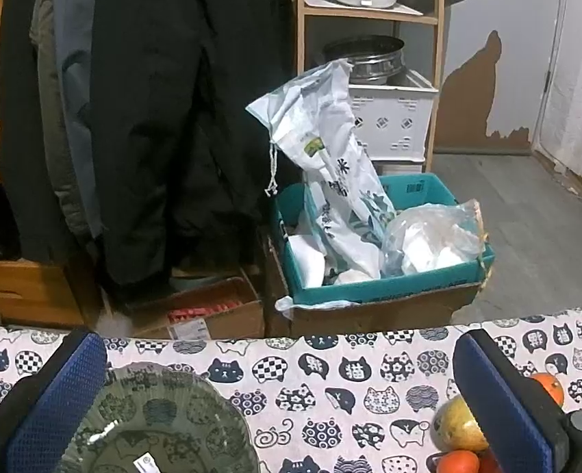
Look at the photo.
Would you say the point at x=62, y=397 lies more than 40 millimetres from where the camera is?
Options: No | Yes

Yes

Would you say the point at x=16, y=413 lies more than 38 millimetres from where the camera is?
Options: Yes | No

Yes

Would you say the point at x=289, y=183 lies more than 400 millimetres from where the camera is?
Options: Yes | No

Yes

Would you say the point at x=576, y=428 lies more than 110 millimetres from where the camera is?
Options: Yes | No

No

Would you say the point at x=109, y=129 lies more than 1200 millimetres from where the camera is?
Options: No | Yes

No

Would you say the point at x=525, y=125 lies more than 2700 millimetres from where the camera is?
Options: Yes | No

No

